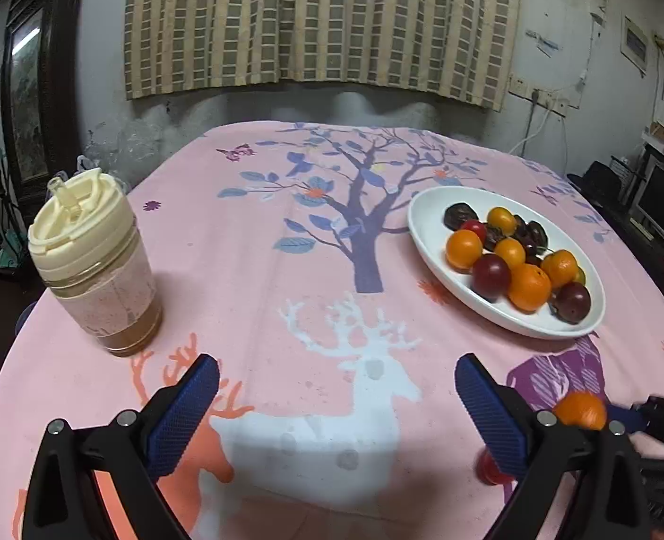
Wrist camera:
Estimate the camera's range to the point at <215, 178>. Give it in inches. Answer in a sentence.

In this image, the depth of the point at <215, 178> is roughly 15.1 in.

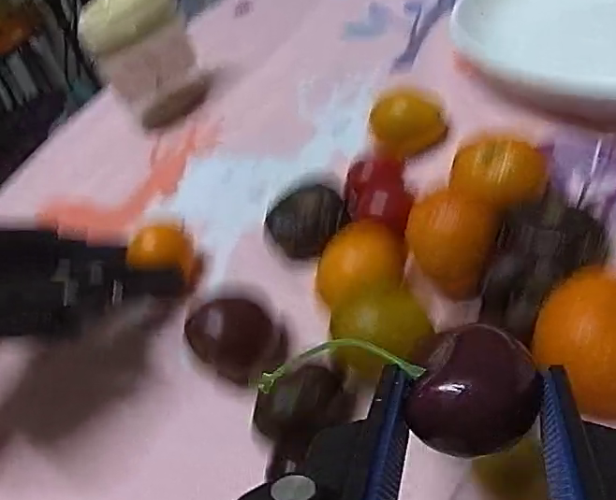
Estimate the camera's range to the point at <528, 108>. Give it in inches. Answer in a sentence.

In this image, the depth of the point at <528, 108> is roughly 11.4 in.

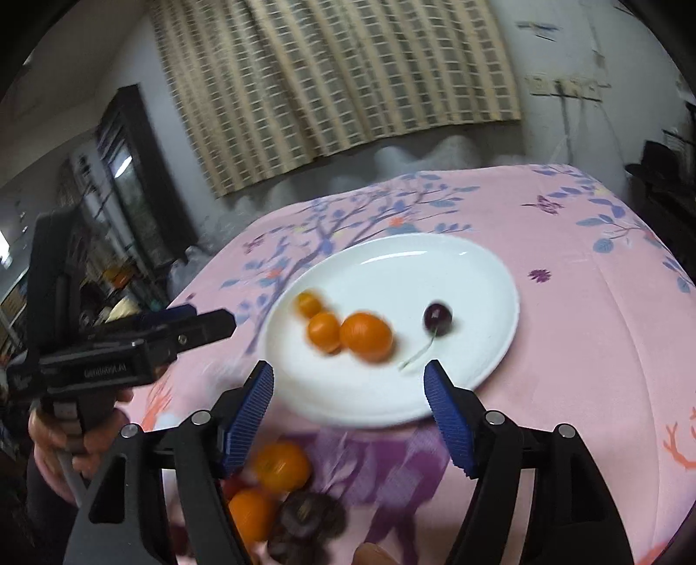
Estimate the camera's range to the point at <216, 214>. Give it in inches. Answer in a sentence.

In this image, the depth of the point at <216, 214> is roughly 55.2 in.

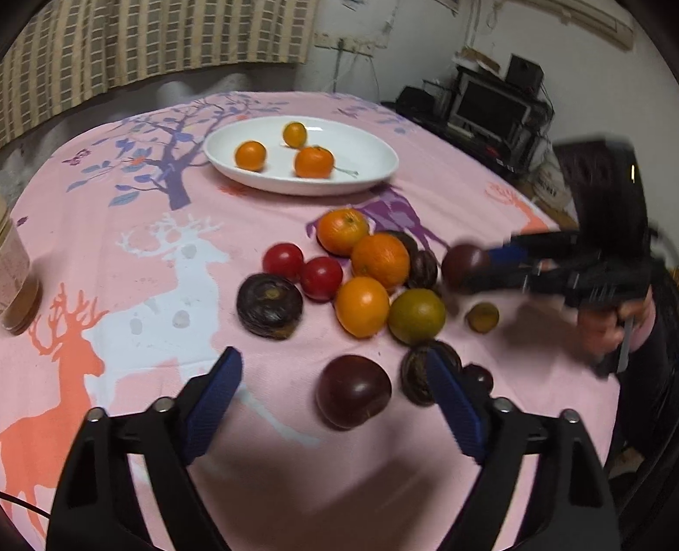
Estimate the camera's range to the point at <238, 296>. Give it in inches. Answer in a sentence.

In this image, the depth of the point at <238, 296> is roughly 6.2 in.

